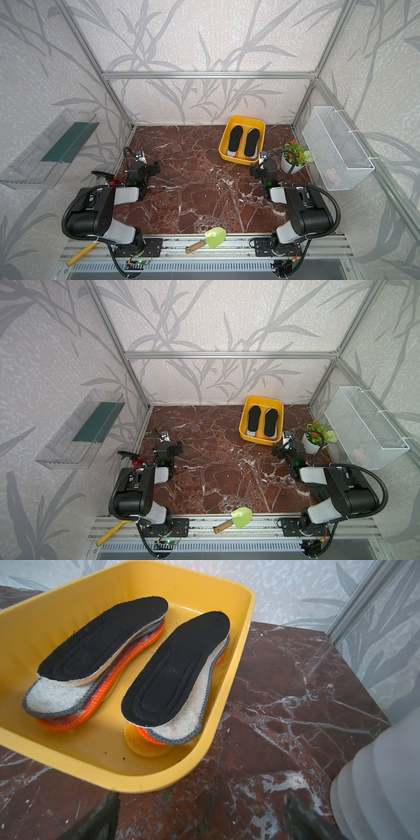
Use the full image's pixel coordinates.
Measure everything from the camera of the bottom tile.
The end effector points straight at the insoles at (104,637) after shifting 5 inches left and 3 inches up.
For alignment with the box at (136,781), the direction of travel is left.
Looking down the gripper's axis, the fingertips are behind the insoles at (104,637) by 7 inches.
